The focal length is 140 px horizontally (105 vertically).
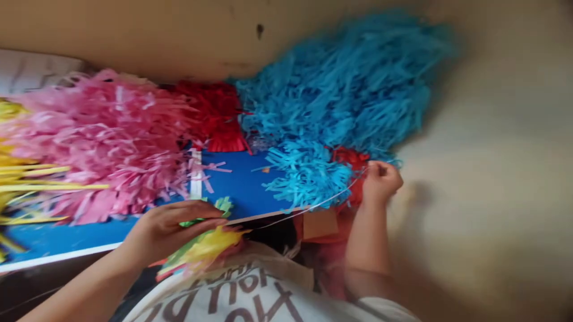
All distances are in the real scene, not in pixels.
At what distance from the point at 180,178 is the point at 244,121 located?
25.8 centimetres

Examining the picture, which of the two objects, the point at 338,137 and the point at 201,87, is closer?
the point at 338,137

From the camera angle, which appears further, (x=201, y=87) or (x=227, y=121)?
(x=201, y=87)

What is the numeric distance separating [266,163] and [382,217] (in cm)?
33.9

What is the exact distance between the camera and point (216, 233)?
293 mm

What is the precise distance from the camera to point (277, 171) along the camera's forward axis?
0.423m

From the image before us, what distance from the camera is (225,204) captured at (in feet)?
1.073

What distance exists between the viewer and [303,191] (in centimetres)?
40.1

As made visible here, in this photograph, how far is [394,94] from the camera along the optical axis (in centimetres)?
33.8

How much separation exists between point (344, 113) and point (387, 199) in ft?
0.963

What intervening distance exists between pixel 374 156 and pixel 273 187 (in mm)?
365

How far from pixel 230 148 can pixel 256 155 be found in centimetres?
8.2

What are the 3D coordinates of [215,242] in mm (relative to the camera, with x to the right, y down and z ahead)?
(-148, 216, 280)

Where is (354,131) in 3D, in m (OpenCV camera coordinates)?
(0.192, -0.118, 0.425)

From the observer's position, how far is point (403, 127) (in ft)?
1.289

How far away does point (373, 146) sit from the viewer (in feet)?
1.502

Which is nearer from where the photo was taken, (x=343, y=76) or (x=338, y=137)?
(x=343, y=76)

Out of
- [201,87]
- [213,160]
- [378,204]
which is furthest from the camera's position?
[201,87]

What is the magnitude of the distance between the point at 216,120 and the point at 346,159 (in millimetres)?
436

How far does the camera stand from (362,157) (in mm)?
482

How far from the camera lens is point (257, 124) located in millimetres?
430

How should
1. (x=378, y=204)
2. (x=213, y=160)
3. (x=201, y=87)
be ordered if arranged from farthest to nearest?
(x=201, y=87) > (x=213, y=160) > (x=378, y=204)

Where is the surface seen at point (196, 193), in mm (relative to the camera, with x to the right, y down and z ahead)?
(-225, 104, 340)
